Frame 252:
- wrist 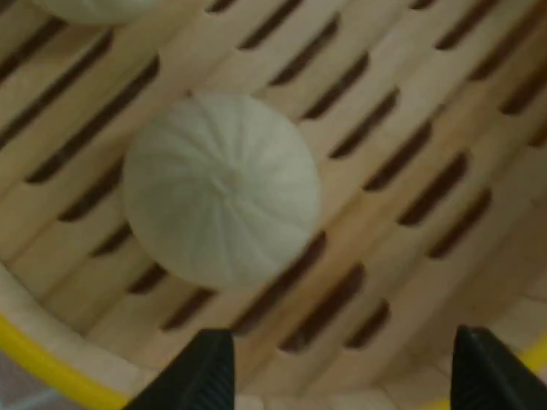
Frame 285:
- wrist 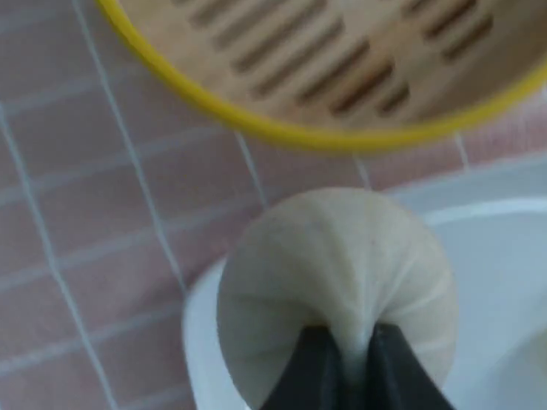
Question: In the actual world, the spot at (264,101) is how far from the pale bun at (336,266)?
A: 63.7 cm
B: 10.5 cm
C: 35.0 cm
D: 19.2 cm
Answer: D

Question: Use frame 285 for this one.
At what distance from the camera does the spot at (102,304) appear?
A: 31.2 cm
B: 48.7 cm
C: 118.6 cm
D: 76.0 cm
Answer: A

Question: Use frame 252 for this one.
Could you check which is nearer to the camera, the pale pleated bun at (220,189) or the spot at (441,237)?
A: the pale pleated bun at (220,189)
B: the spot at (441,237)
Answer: A

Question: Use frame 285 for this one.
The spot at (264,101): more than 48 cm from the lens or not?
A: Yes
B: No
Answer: B

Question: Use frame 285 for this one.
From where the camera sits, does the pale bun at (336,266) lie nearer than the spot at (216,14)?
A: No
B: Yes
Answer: B

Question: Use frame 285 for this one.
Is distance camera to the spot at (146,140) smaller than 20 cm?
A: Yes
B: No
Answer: B

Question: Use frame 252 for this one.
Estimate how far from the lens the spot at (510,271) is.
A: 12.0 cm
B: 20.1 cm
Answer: B

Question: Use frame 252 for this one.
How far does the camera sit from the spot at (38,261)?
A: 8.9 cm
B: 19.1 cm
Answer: B

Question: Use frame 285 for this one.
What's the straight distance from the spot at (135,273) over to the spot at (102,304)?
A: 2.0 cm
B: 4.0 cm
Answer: A

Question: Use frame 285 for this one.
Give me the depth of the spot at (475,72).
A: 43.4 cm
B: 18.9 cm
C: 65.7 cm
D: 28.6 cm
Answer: D

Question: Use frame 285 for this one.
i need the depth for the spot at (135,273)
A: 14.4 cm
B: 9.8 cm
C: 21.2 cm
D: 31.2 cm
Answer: D

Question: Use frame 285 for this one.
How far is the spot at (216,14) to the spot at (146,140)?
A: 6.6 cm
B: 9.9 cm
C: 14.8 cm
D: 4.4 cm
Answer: A

